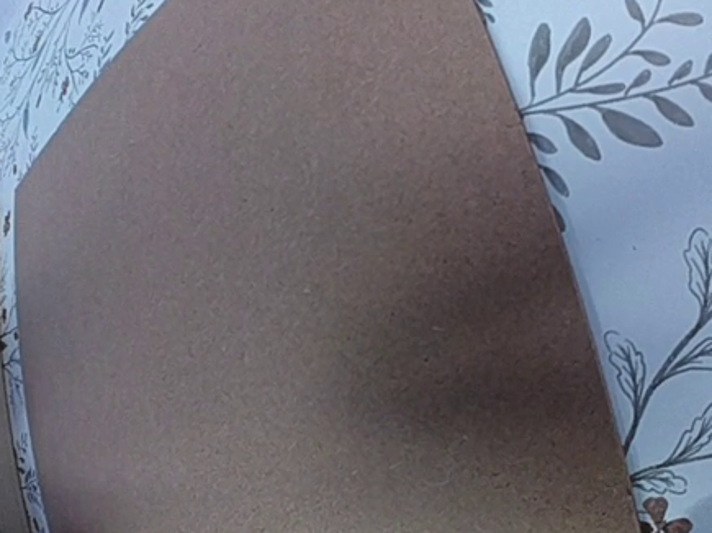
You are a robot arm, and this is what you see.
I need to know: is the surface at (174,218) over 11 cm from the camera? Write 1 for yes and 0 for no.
1
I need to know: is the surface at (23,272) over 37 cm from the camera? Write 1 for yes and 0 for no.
0
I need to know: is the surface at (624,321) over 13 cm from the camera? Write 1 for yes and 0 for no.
0
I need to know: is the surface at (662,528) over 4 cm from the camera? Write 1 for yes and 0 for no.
1
